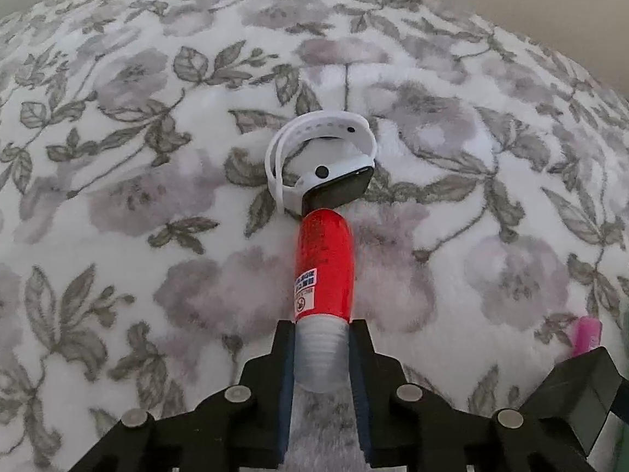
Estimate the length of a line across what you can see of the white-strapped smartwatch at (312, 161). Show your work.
Actual span ≈ 5.5 cm
Opposite edges: (265, 172), (376, 148)
Span in pixels = √((376 − 265)² + (172 − 148)²) = 114 px
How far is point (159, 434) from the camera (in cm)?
6.7
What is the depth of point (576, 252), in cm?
17.5
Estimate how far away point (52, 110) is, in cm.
18.9
